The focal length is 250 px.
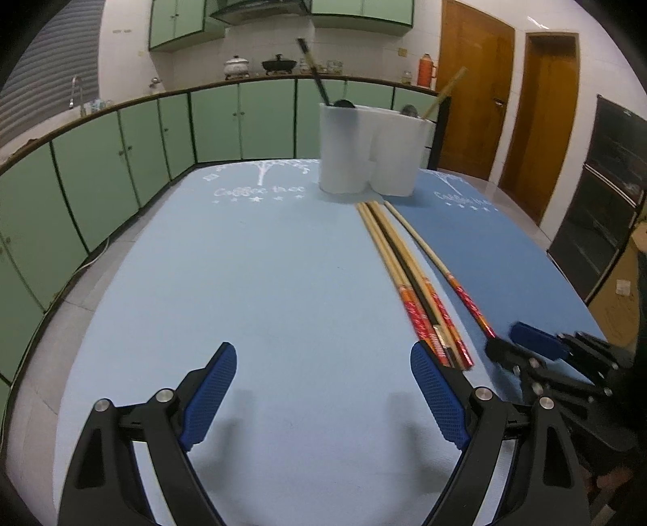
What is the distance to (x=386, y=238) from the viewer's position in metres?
0.249

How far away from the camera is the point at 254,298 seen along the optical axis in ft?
0.605

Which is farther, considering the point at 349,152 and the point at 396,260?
the point at 349,152

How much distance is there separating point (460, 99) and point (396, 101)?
3.154 ft

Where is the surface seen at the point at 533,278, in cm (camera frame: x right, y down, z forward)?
(26.0, 0.5, 22.5)

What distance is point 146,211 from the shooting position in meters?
1.326

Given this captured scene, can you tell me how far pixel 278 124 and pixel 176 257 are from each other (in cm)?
187.8

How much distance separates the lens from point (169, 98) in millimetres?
1236

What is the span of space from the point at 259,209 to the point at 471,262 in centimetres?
25.1

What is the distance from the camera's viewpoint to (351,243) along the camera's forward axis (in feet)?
0.799

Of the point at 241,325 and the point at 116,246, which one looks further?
the point at 116,246

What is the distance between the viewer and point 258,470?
0.096 m

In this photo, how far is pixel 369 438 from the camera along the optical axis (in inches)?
4.45

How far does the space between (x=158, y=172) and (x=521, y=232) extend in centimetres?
195.8

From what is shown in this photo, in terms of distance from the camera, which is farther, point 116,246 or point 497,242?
point 116,246

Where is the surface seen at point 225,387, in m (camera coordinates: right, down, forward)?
(-0.043, 0.049, 0.095)

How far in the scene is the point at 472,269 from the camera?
0.227 m
